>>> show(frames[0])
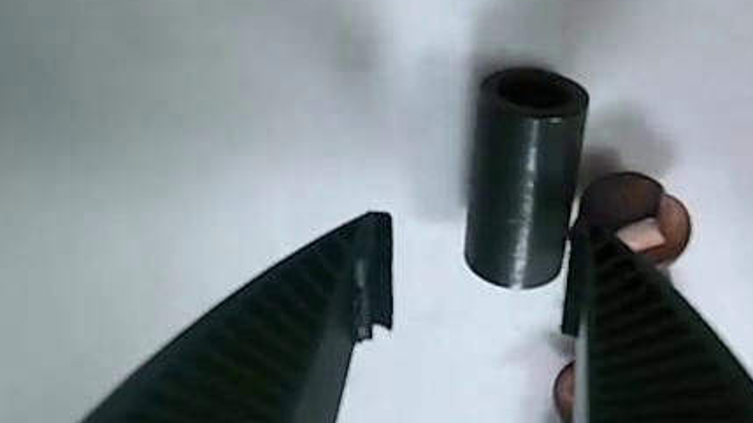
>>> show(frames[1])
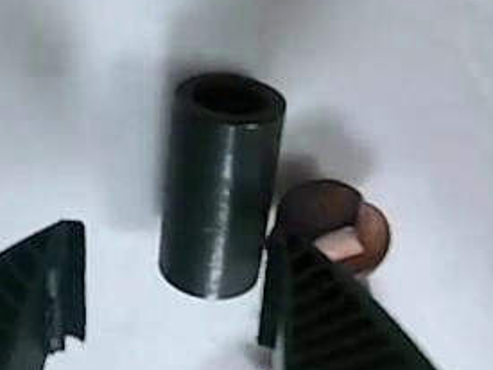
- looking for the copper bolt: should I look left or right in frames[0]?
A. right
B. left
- A
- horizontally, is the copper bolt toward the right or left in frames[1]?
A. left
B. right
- B
